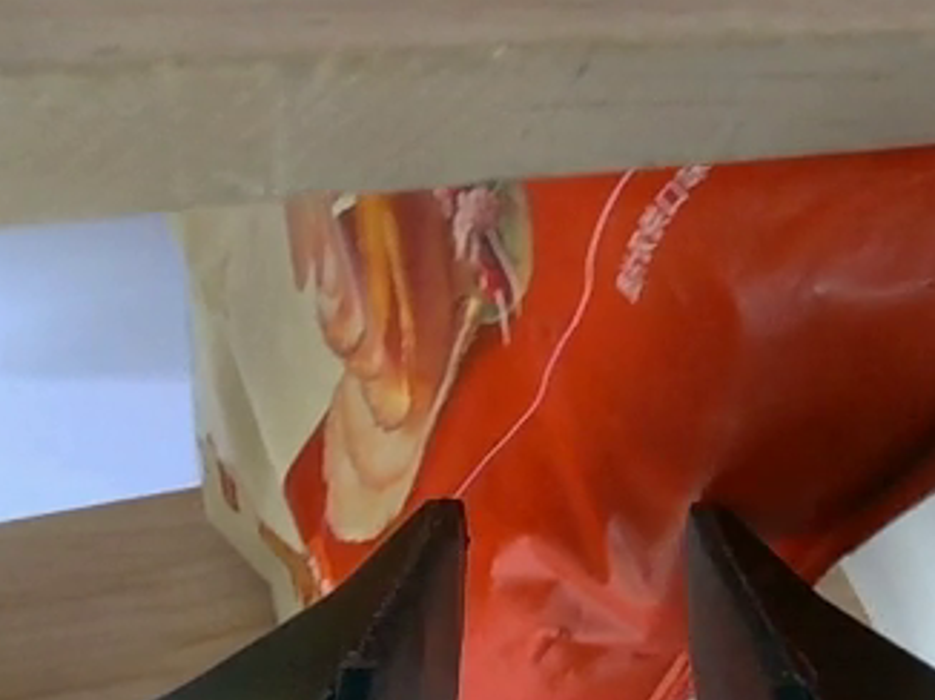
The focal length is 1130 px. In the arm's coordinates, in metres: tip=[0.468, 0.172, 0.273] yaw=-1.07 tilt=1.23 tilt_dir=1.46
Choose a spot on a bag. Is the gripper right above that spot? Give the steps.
Bag: at (793, 342)
Spot straight below the gripper: (650, 516)
Offset right in the picture ≈ 0.023 m
Offset up in the picture ≈ 0.029 m
Picture right, in the arm's axes = (cos(yaw), sin(yaw)) = (cos(-1.07), sin(-1.07)) = (0.480, -0.877)
Picture up, in the arm's axes = (-sin(yaw), cos(yaw)) = (0.877, 0.480)
Move = offset right · picture right + offset up · picture up = 0.023 · (0.480, -0.877) + 0.029 · (0.877, 0.480) = (0.036, -0.006) m
Goal = tip + move = (0.468, 0.172) + (0.036, -0.006) = (0.504, 0.166) m
Length of the move = √(0.036² + (-0.006)²) = 0.036 m
Lined up (within 0.02 m)? 0.036 ≥ 0.02, so no
